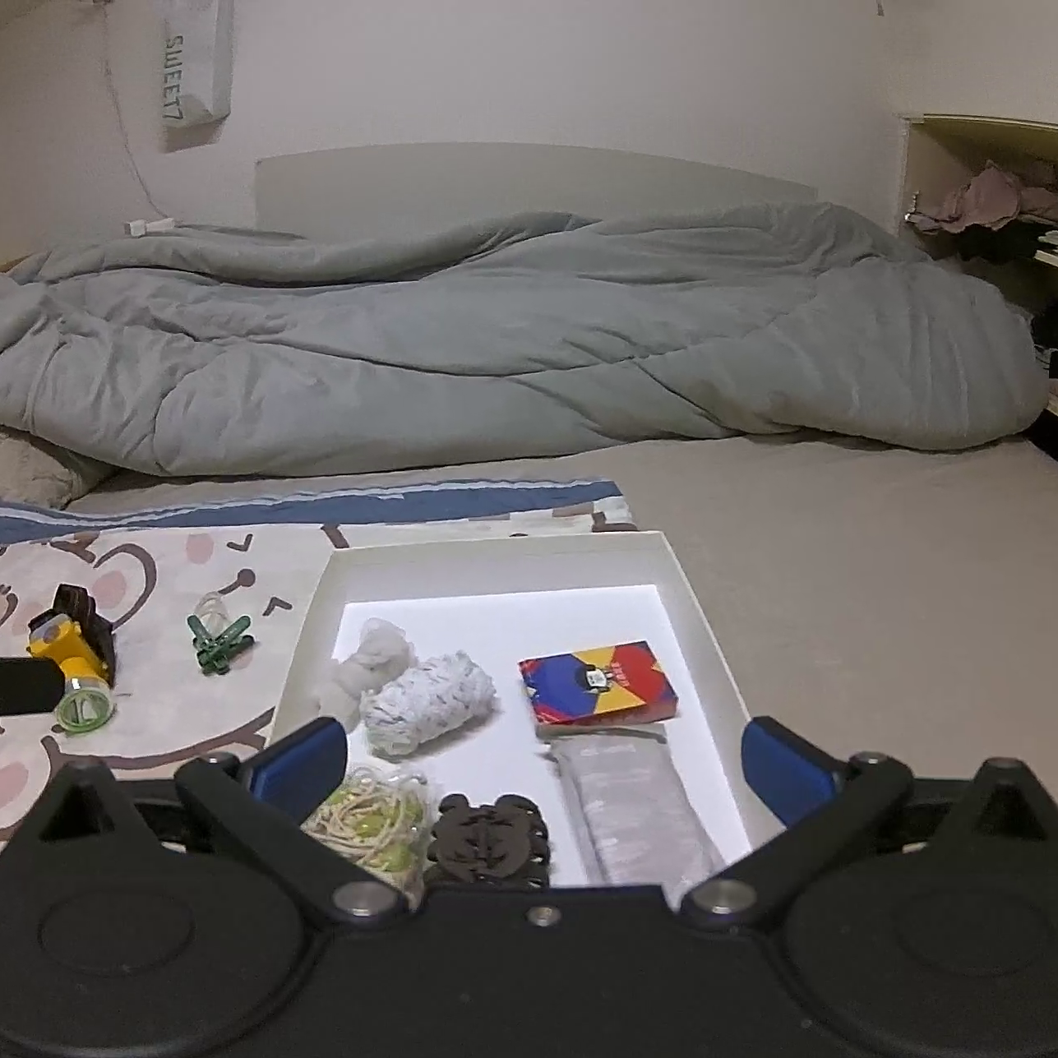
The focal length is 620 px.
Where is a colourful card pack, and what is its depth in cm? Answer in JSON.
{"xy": [616, 684], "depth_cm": 38.7}
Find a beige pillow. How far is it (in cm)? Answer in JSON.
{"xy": [35, 477], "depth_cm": 57.1}
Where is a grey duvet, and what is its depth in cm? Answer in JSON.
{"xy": [191, 350], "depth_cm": 68.0}
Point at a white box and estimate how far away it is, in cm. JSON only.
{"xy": [492, 598], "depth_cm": 48.7}
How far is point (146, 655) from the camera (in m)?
0.415
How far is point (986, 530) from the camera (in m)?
0.621
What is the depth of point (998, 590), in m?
0.525
